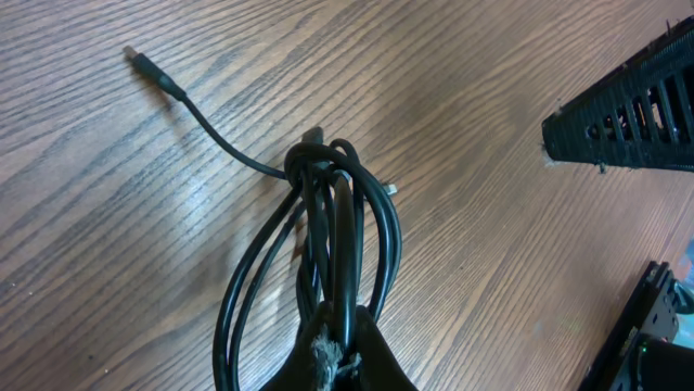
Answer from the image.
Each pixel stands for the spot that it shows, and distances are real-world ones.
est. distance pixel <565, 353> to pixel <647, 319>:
5.4 inches
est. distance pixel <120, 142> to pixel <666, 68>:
10.2 inches
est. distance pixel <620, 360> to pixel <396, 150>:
14.8 inches
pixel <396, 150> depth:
11.8 inches
